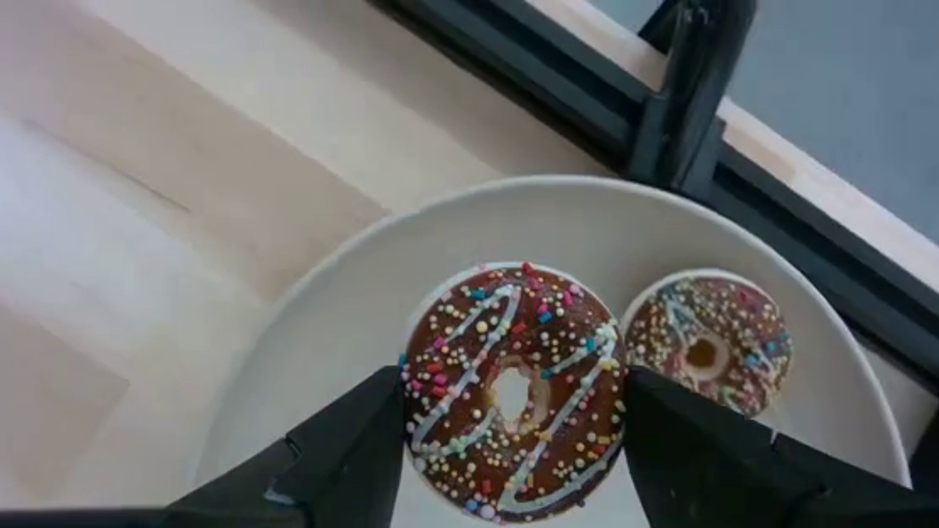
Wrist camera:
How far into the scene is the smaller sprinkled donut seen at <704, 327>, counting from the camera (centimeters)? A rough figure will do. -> 15 cm
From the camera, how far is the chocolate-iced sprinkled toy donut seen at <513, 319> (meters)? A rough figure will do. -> 0.10 m
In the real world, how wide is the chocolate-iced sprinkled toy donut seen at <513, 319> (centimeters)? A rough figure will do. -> 4 cm
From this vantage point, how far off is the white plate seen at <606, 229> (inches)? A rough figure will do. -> 6 in
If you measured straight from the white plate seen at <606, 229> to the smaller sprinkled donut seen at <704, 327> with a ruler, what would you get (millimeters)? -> 39 mm
